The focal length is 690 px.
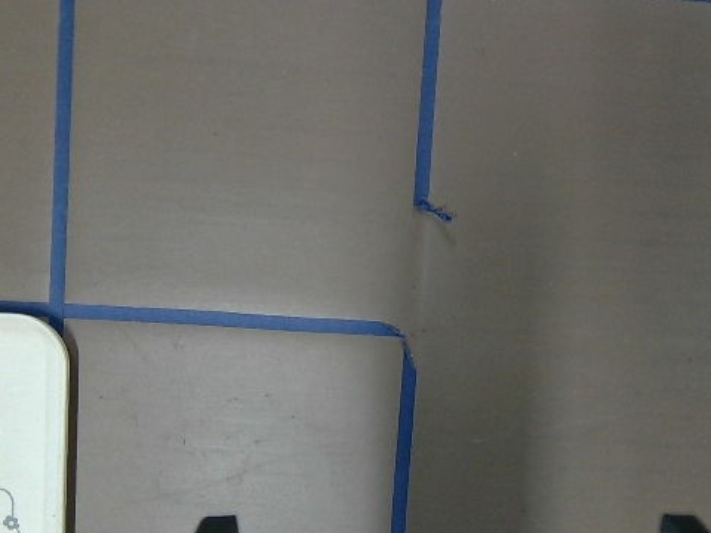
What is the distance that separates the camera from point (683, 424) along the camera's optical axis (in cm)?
46.5

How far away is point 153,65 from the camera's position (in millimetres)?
469

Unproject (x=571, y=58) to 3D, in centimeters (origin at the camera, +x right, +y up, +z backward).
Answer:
(14.5, 14.0, -45.8)

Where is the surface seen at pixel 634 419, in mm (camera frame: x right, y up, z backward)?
(195, -107, -466)

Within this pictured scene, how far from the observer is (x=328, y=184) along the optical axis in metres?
0.468

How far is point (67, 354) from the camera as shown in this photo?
47.5 centimetres

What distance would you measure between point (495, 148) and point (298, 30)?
0.153m

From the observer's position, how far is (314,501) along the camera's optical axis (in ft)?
1.566

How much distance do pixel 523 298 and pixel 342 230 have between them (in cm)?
13.2

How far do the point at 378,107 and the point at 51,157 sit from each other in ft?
0.724

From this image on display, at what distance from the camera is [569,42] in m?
0.457

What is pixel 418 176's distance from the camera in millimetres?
465

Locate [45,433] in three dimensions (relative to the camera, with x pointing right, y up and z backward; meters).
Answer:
(-0.211, -0.114, -0.480)

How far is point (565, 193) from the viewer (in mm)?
461

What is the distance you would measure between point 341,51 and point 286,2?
0.157ft

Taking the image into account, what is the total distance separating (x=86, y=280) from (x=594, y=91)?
0.366m

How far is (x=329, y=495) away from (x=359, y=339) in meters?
0.111

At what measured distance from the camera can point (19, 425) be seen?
0.480m
